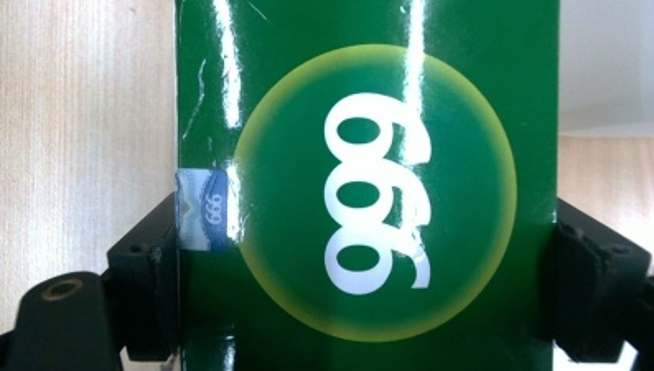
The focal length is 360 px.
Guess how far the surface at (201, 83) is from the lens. 6.2 centimeters
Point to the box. (366, 182)
